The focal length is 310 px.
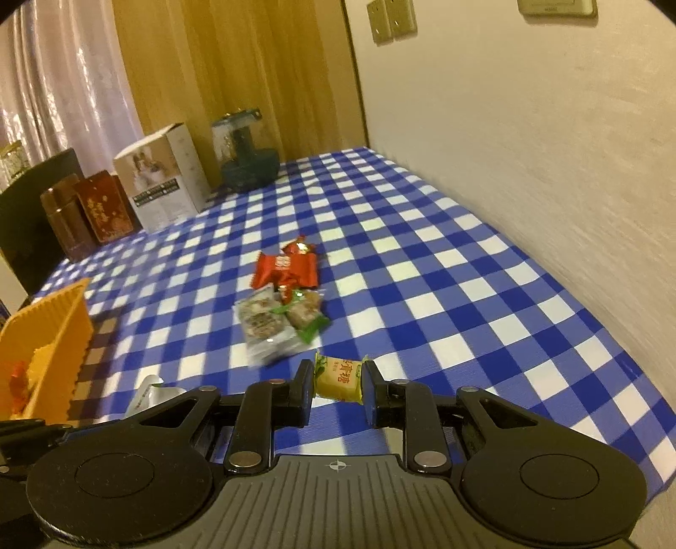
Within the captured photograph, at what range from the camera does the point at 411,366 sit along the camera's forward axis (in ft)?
0.740

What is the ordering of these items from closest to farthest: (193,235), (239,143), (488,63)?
(488,63), (193,235), (239,143)

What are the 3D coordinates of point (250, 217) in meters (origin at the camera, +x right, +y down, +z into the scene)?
(-0.143, -0.125, 0.502)

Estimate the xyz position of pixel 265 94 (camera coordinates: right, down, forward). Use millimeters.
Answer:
(-158, -438, 589)

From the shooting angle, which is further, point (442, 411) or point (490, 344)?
point (490, 344)

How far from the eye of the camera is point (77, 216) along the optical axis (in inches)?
20.67

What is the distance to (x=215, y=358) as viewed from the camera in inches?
10.59

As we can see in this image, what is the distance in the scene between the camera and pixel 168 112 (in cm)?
54.7

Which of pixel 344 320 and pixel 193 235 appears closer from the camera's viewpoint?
pixel 344 320

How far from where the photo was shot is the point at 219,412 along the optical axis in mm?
81

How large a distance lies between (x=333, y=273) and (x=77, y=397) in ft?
1.097

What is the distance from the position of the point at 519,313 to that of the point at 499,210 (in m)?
0.151

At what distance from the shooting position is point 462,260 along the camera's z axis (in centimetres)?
31.1

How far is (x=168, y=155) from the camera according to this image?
48.7 cm

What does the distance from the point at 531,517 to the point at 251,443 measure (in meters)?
0.058

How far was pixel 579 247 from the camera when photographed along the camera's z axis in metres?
0.219

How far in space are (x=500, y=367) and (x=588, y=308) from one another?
0.393 feet

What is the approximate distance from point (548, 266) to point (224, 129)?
1.886 ft

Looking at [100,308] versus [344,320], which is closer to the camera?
[344,320]

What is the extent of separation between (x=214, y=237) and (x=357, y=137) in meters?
0.442

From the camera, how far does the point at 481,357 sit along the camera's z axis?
0.216m

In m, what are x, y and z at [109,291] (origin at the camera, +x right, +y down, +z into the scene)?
(-0.374, -0.002, 0.423)

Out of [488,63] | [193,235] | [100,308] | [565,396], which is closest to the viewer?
[565,396]
